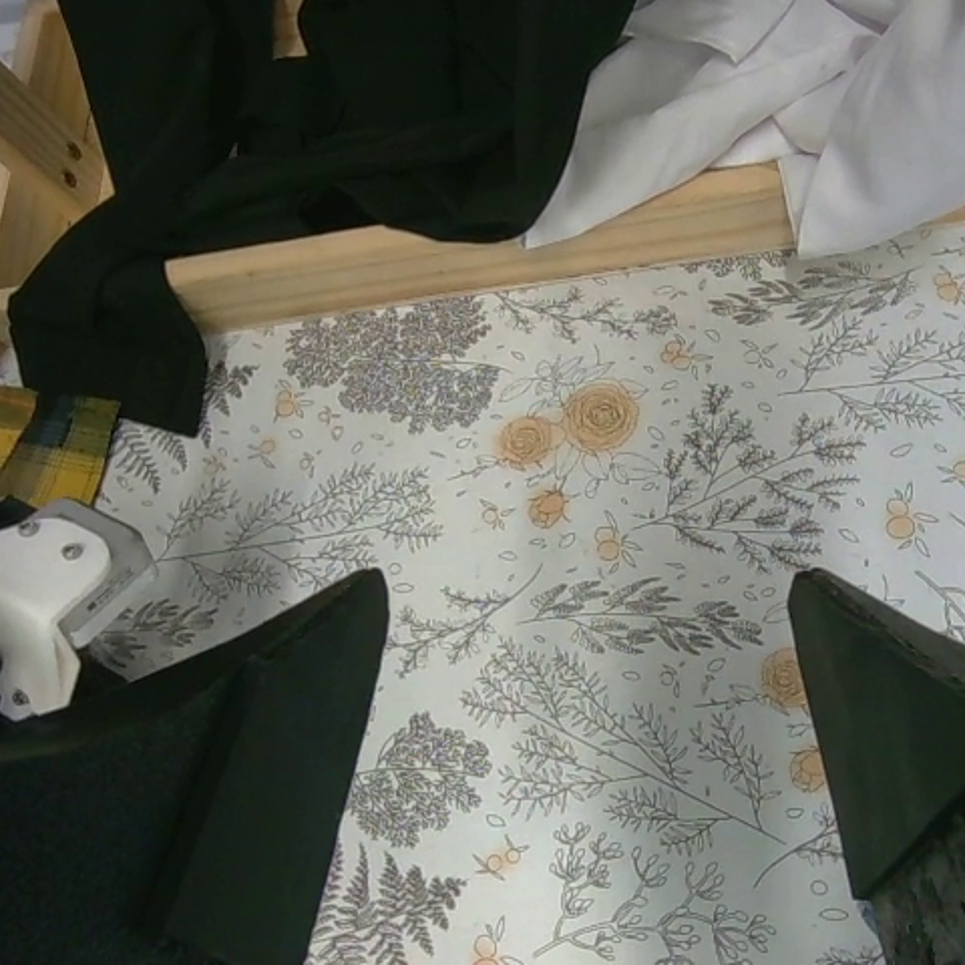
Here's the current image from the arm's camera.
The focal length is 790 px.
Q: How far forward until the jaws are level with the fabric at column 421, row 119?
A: The fabric at column 421, row 119: 36.8 cm.
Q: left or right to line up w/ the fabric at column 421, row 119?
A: Left.
